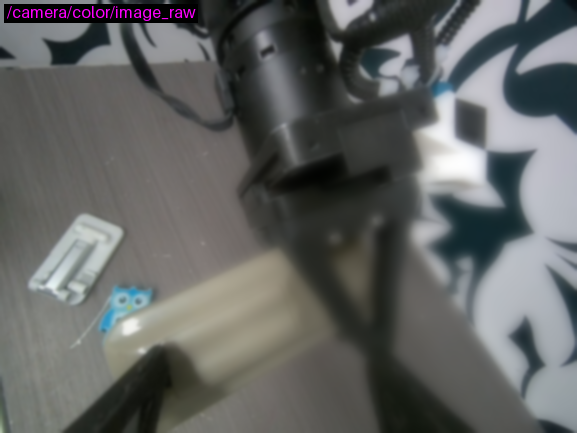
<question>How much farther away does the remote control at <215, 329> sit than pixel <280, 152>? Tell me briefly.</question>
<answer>Close to 2.4 centimeters.</answer>
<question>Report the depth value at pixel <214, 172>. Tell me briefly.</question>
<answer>It's roughly 46.1 centimeters from the lens.</answer>
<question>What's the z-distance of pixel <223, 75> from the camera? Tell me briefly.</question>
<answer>11.4 centimeters, roughly.</answer>
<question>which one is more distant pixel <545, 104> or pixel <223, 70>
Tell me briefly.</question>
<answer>The farther one is pixel <545, 104>.</answer>
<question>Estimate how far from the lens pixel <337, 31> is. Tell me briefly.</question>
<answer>Pixel <337, 31> sits about 11.2 centimeters away.</answer>
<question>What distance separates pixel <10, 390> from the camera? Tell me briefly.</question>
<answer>It's 24.0 centimeters away.</answer>
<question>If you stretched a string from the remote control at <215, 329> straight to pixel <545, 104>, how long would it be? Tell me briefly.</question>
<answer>It comes to 57.3 centimeters.</answer>
